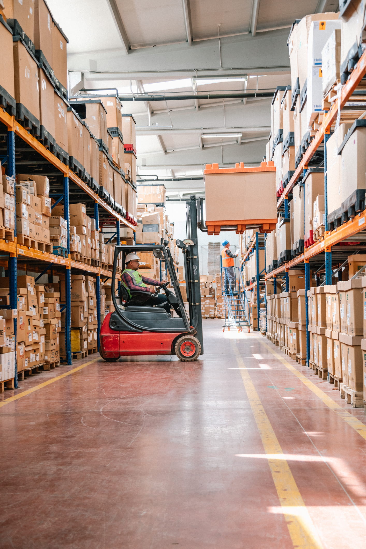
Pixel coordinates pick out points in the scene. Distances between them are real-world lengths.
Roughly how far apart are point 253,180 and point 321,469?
4.99 meters

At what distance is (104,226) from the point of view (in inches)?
582

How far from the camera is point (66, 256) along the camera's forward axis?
8641 mm

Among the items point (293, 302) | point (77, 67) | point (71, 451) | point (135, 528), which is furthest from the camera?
point (77, 67)

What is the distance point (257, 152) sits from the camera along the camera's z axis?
24.5m

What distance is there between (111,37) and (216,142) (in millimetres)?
11167

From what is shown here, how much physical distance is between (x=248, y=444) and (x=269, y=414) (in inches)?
38.3

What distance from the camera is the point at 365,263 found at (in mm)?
6035

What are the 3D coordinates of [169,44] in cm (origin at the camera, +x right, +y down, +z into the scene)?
(-38, -637, 1370)

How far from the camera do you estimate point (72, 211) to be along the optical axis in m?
9.55

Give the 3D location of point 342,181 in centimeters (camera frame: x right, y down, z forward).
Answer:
(177, -103, 548)

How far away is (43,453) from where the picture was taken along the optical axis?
3506 mm

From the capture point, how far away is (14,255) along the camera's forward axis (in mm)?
6176

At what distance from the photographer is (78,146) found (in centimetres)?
901

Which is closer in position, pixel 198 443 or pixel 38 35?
pixel 198 443

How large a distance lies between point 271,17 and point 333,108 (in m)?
8.69

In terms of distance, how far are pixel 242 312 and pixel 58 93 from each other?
605 inches

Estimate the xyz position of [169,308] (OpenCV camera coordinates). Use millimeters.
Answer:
(-239, 621, 9062)

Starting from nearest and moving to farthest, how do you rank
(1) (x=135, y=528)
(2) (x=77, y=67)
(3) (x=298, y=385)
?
(1) (x=135, y=528)
(3) (x=298, y=385)
(2) (x=77, y=67)

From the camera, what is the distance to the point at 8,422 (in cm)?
451

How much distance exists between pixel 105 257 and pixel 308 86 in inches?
262

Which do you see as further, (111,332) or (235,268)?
(235,268)
